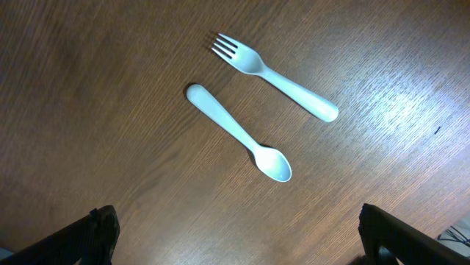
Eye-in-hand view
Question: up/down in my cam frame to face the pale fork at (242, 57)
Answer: Up

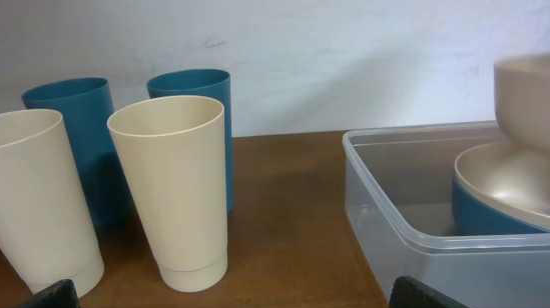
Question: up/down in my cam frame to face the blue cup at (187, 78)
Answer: Up

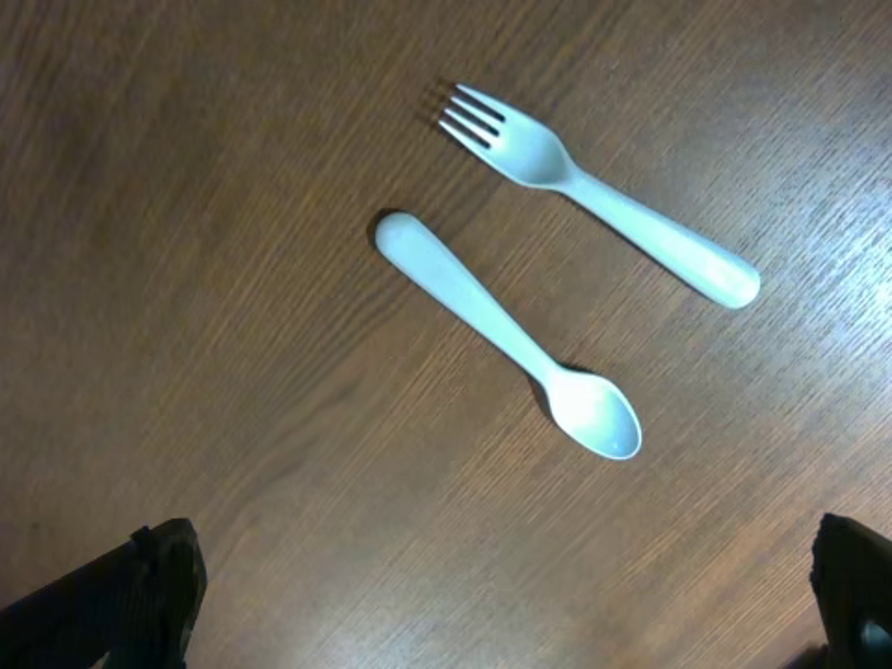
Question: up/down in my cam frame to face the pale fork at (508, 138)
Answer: Up

